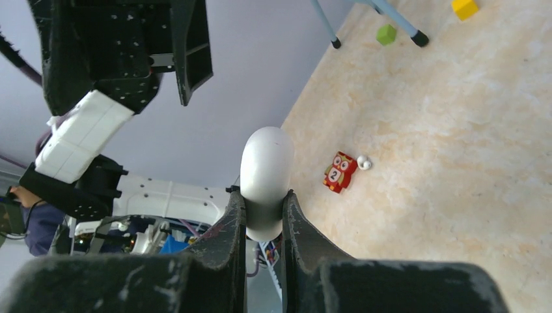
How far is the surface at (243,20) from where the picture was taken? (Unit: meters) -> 0.686 meters from the camera.
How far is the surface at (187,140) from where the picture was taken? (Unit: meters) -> 0.786 meters from the camera.
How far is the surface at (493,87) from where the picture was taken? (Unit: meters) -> 0.366 meters from the camera.
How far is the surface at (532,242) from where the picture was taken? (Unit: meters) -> 0.284 meters from the camera.
